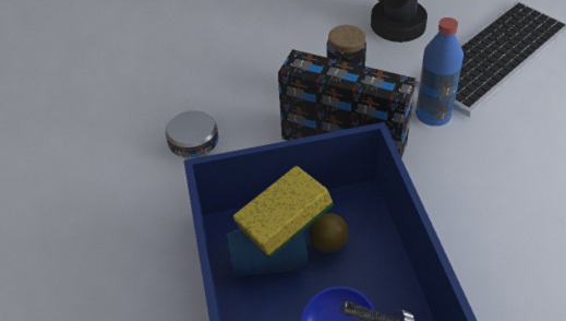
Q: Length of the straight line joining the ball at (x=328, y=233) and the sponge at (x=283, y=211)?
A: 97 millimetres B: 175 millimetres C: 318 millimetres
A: A: 97 millimetres
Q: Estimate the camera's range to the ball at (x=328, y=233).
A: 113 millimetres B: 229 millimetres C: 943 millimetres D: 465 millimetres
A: C: 943 millimetres
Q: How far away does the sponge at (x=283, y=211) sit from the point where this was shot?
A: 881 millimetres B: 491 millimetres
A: A: 881 millimetres
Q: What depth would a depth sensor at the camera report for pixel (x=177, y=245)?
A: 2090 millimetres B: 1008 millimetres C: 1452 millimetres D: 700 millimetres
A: B: 1008 millimetres
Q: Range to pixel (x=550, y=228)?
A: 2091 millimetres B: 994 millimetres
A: B: 994 millimetres
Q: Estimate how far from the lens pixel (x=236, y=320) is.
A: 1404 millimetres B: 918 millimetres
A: B: 918 millimetres
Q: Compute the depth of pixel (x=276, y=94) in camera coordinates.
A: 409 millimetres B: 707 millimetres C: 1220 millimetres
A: C: 1220 millimetres
